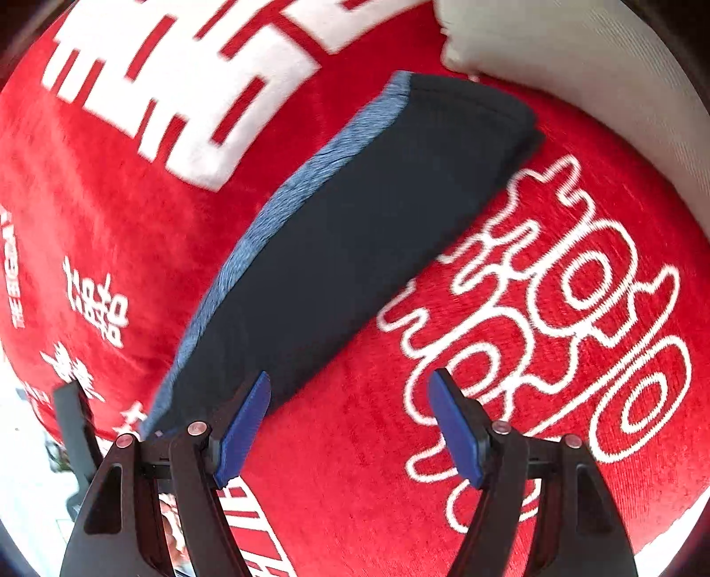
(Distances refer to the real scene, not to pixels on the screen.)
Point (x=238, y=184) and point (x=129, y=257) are 172 millimetres apart.
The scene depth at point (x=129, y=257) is 257 millimetres.
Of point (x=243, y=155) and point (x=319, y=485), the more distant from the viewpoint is point (x=243, y=155).
